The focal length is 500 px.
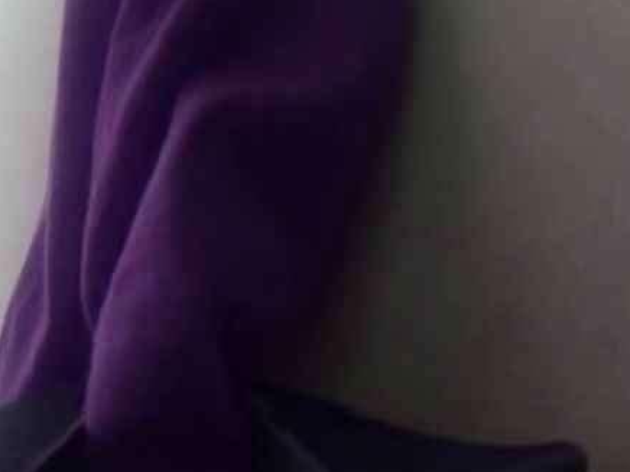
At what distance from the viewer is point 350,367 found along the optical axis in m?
0.10

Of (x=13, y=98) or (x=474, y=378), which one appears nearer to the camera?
(x=474, y=378)

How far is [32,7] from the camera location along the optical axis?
0.835 feet

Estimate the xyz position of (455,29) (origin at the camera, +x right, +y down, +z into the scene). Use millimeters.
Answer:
(31, -41, 94)

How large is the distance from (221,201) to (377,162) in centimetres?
3.3

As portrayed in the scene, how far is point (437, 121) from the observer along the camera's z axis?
95 mm

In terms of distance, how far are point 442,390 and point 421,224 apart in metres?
0.03

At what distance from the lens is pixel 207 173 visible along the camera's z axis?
89mm

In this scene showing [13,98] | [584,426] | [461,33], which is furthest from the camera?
[13,98]

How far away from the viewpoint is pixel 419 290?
92mm

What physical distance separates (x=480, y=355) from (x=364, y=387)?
2.4cm

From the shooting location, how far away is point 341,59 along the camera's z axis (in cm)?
9.7

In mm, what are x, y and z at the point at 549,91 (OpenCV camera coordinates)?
(44, -26, 82)

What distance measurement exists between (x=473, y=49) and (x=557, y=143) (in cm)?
2.5

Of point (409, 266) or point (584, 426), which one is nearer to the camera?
point (584, 426)

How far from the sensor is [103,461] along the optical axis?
0.249ft

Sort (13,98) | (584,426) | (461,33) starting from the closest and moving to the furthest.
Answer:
(584,426)
(461,33)
(13,98)

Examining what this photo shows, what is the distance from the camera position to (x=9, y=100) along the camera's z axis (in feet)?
0.81

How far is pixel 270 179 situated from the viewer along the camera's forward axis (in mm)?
94

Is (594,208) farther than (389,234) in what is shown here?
No

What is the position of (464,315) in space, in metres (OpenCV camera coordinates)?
(0.027, 0.014, 0.086)

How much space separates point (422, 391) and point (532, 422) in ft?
0.07

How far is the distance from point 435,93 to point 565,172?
0.100 ft
